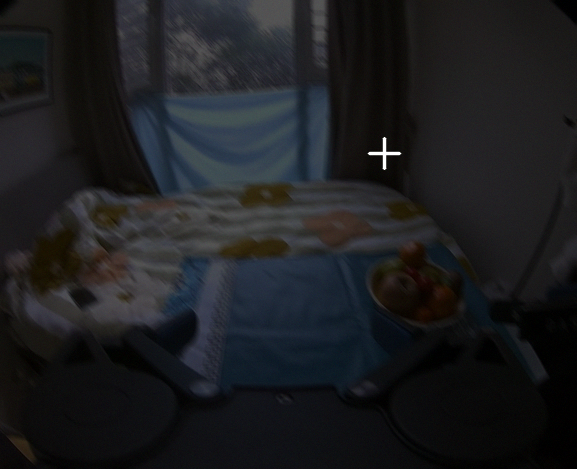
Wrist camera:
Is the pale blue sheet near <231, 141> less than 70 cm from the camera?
no

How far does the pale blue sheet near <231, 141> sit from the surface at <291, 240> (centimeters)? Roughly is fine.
I'd say 100 cm.

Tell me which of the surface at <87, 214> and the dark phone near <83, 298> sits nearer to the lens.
The dark phone near <83, 298> is nearer.

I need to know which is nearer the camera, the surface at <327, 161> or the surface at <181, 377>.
Looks like the surface at <181, 377>.

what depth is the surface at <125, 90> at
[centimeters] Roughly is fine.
Around 131 cm.

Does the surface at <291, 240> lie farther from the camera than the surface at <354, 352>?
yes

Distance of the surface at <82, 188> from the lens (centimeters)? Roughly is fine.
133 cm.

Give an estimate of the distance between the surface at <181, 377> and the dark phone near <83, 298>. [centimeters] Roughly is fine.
My estimate is 99 cm.

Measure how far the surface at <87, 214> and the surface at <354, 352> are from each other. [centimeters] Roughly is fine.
Approximately 118 cm.

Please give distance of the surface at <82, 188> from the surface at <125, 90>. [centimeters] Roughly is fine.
They're about 71 cm apart.

